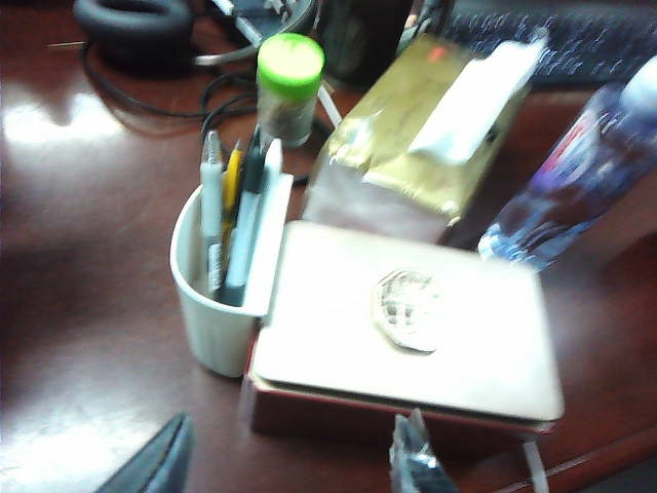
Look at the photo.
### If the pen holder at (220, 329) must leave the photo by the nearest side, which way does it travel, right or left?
Left.

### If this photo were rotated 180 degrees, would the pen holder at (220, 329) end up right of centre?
Yes.

